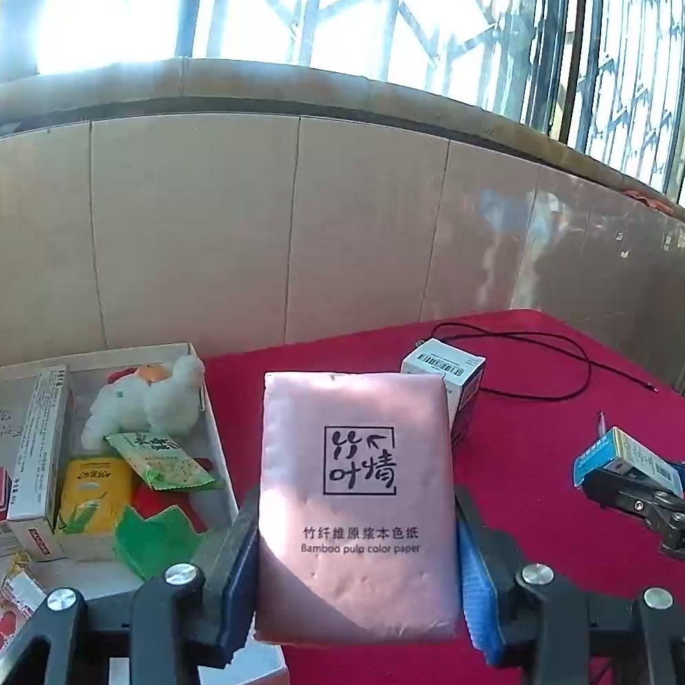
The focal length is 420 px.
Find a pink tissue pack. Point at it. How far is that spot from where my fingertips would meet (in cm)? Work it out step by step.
Where the fingertips would meet: pixel (357, 492), depth ≈ 13.1 cm
Pink tissue pack: pixel (357, 504), depth ≈ 9.7 cm
Forward = object depth - fingertip depth = 9.7 - 13.1 = -3.4 cm
Right of the fingertips ≈ 0.0 cm
Down from the fingertips ≈ -0.6 cm
Straight-line distance = √(forward² + right² + down²) = √((-3.4)² + 0.0² + (-0.6)²) = 3.5 cm
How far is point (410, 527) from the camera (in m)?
0.10
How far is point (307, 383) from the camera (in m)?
0.11
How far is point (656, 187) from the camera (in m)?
1.14
